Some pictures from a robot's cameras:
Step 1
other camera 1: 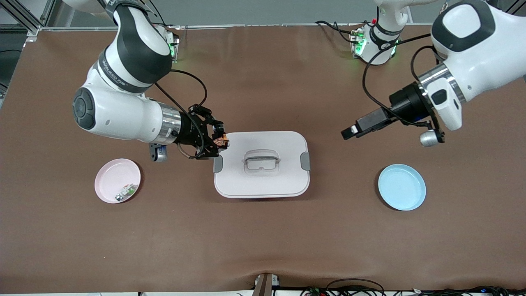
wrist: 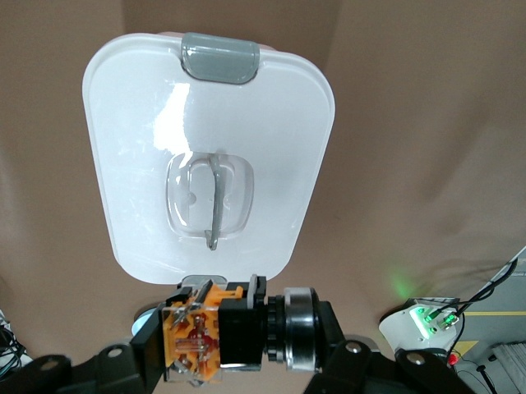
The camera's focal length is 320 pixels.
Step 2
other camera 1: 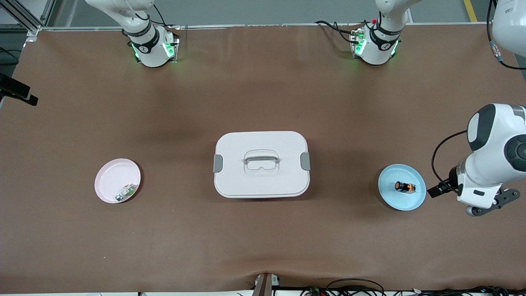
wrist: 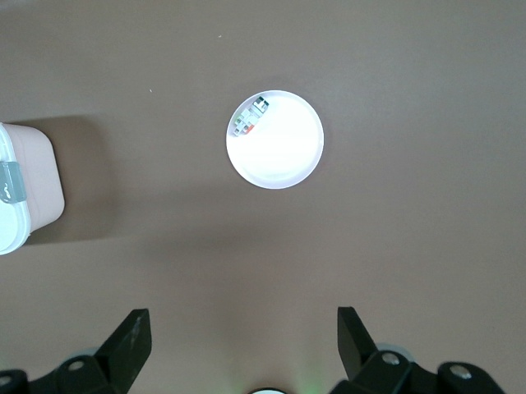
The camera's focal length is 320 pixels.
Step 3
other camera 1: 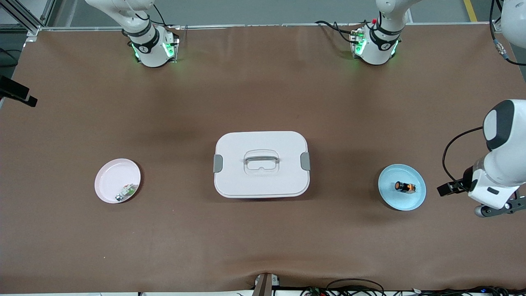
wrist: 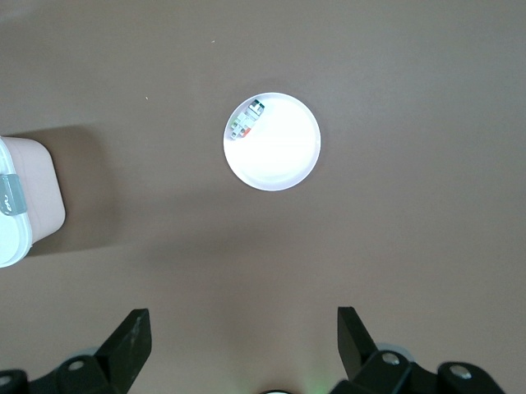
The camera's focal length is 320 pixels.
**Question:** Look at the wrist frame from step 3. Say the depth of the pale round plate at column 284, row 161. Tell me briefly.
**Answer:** Roughly 619 millimetres from the viewpoint.

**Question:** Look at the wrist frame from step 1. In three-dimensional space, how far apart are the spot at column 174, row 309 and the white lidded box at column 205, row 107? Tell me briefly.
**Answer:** I get 208 millimetres.

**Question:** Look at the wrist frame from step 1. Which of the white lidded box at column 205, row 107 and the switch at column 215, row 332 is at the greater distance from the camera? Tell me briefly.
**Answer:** Probably the white lidded box.

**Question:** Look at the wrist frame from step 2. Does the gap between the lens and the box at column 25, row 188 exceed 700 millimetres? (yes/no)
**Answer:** no

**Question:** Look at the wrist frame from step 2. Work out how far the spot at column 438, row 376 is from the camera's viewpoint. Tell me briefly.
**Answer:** Around 100 millimetres.

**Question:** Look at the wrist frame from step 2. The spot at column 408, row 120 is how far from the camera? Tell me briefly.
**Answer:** Estimated at 595 millimetres.

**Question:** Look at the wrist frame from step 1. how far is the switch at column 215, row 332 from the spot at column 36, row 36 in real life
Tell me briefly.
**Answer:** 428 millimetres

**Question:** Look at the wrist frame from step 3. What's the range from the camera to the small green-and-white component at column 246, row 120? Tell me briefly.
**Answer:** I'd estimate 579 millimetres.

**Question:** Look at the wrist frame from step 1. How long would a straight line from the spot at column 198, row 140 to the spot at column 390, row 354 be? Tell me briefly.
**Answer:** It's about 1082 millimetres.

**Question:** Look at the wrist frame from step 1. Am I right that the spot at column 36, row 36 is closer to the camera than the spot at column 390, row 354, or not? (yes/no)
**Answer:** yes

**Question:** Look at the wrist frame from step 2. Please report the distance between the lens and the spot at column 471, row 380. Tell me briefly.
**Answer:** I'd estimate 91 millimetres.

